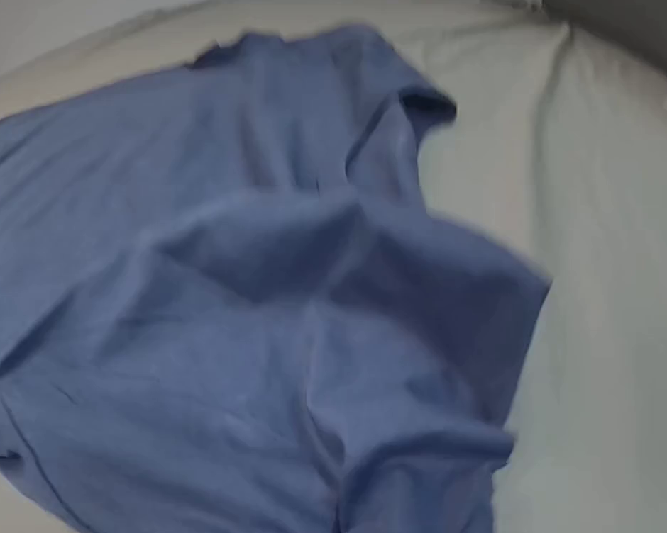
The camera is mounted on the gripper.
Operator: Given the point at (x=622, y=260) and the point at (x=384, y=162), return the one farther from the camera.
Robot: the point at (x=384, y=162)
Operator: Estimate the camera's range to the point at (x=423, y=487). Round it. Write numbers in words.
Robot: fourteen centimetres
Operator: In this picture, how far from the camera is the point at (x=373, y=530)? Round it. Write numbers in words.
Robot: twelve centimetres
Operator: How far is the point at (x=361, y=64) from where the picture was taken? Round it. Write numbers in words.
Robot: thirty-three centimetres
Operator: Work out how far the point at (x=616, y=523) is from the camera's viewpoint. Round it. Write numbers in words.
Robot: nine centimetres
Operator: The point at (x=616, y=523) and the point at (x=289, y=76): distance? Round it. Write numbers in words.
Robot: forty-one centimetres
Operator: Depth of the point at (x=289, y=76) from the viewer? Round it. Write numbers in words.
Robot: thirty-seven centimetres
